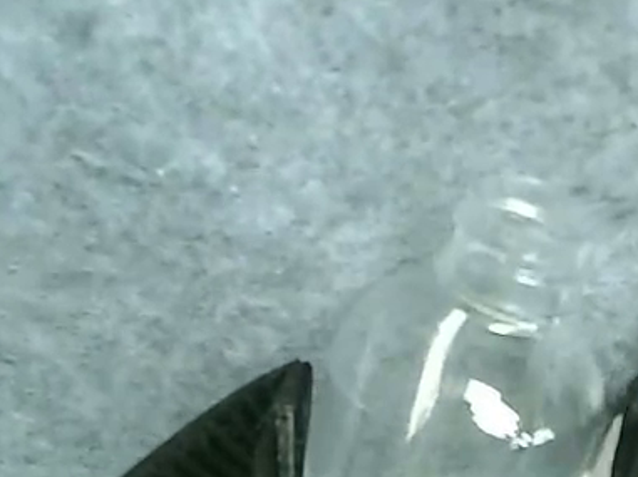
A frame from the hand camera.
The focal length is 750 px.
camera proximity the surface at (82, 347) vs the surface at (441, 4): the surface at (441, 4)
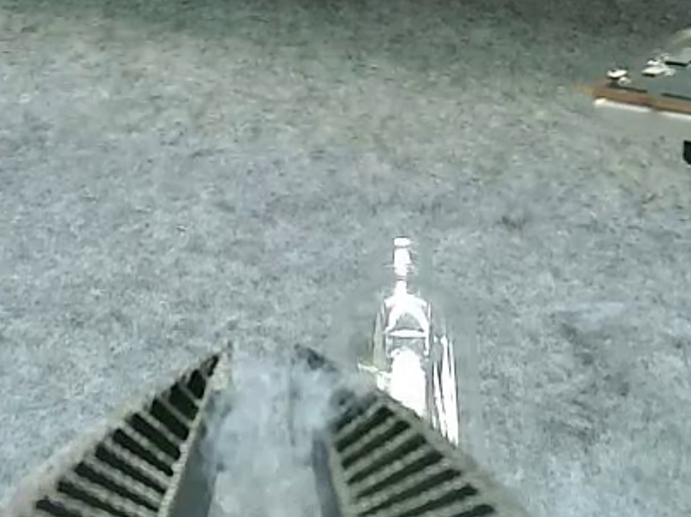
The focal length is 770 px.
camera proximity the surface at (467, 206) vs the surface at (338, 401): the surface at (338, 401)
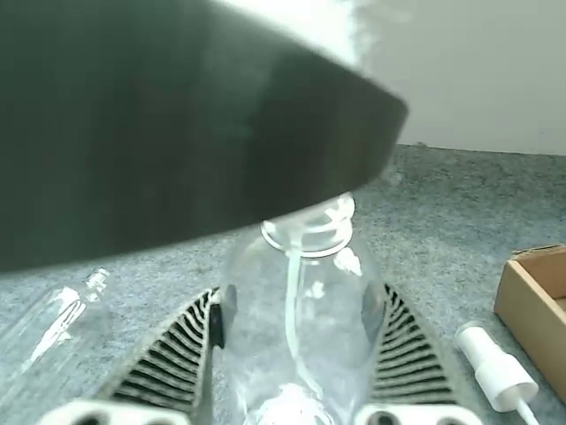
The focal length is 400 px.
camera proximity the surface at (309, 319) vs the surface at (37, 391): the surface at (309, 319)
